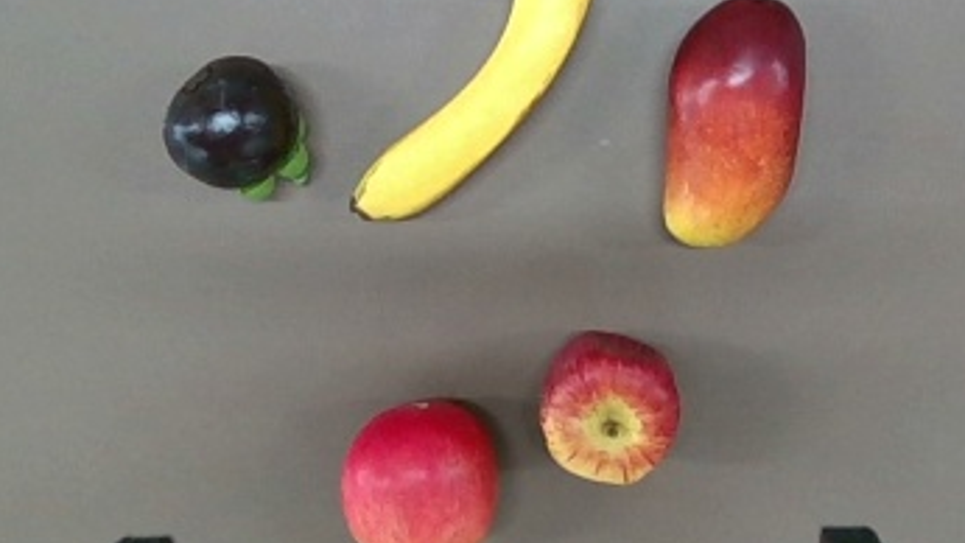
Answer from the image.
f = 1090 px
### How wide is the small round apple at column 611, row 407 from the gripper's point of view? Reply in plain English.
The real-world width of the small round apple at column 611, row 407 is close to 0.064 m.

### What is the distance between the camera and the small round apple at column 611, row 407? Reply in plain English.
The small round apple at column 611, row 407 is at a depth of 0.501 m.

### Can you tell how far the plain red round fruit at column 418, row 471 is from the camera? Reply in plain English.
The plain red round fruit at column 418, row 471 sits 0.499 m from the camera.

